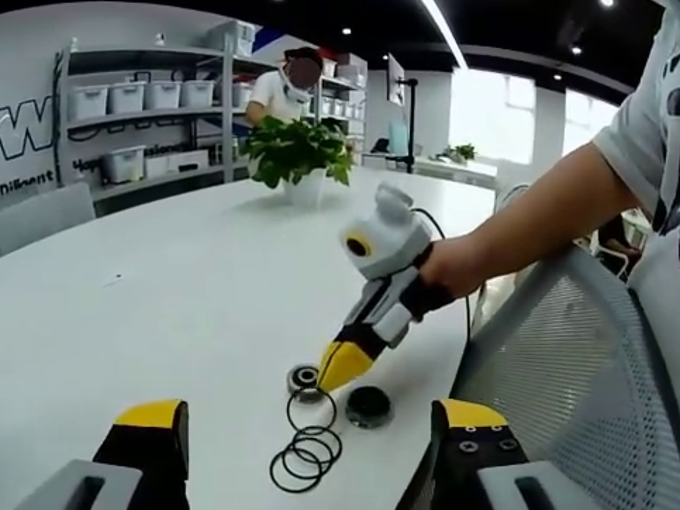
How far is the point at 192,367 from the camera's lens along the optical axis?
0.979 ft

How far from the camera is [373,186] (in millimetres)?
1391

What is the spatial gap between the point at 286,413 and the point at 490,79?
5928 mm

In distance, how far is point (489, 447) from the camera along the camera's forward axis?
6.8 centimetres

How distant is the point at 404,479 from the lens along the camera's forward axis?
0.20 metres

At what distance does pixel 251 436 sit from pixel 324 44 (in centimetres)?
506.6

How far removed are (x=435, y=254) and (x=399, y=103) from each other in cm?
219.3

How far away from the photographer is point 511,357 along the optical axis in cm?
28.6

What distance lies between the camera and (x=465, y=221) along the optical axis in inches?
36.44

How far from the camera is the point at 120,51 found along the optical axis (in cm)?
131.6

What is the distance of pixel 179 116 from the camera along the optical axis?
2134mm

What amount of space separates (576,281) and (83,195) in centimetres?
138.3

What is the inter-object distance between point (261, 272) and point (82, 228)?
778mm

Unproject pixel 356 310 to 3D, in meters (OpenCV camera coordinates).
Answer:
(0.017, 0.057, 0.302)

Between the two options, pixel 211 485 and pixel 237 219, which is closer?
pixel 211 485

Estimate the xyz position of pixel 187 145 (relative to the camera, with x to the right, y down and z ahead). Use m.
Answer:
(-1.533, -1.137, 2.629)

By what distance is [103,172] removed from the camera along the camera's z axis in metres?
1.85

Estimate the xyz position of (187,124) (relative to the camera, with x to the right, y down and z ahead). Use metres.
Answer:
(-1.521, -1.350, 2.553)

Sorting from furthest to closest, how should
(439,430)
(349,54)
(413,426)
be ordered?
(349,54) → (413,426) → (439,430)

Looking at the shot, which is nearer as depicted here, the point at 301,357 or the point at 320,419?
the point at 320,419

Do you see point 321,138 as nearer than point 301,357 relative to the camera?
No

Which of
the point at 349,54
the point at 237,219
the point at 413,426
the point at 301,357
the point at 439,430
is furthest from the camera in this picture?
the point at 349,54

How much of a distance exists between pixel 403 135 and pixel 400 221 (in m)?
2.08
